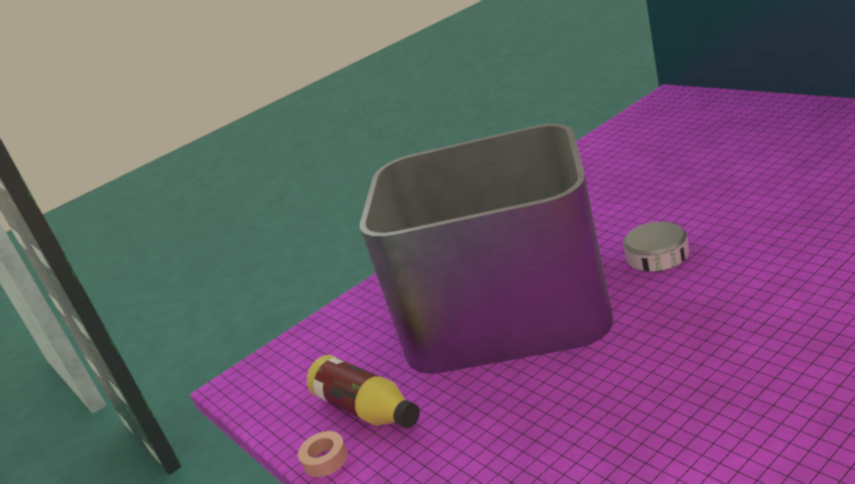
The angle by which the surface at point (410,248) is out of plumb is 0°.
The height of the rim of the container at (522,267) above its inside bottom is 199 mm.
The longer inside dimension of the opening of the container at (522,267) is 261 mm.
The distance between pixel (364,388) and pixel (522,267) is 235 mm.
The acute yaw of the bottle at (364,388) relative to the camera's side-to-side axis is 45°.
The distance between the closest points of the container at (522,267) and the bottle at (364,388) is 57 mm.
